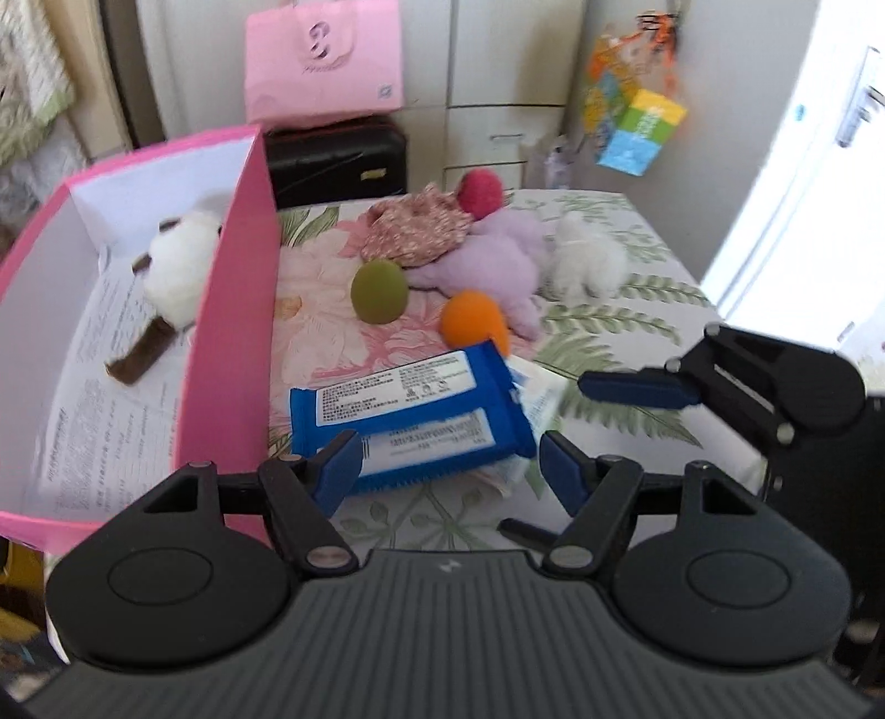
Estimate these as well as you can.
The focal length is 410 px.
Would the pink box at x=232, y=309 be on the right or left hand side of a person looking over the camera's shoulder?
Left.
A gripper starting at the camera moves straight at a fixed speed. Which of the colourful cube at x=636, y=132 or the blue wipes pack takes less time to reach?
The blue wipes pack.
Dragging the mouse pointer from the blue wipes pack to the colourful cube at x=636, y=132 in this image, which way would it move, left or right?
Right.
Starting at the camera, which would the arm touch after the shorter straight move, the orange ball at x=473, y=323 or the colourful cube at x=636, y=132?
The orange ball.
